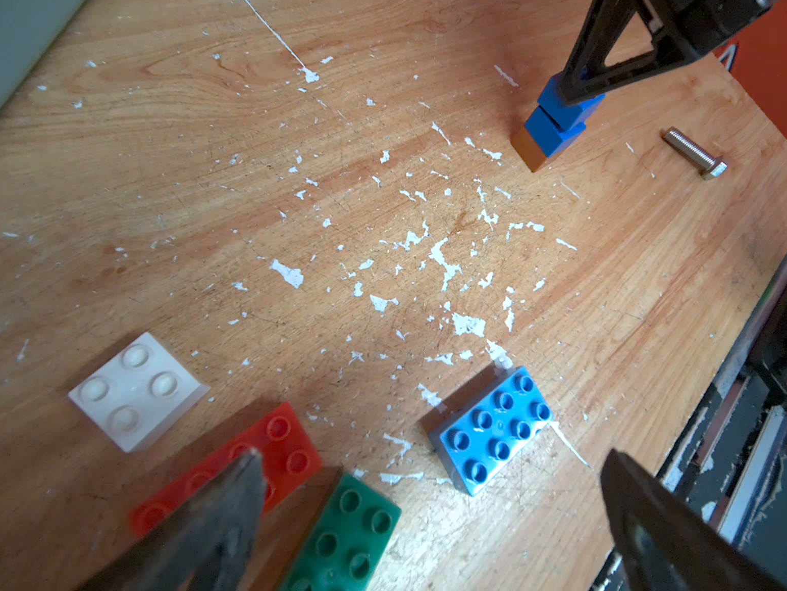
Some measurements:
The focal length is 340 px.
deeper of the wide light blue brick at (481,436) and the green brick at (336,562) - The wide light blue brick.
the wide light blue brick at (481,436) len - 2.6 inches.
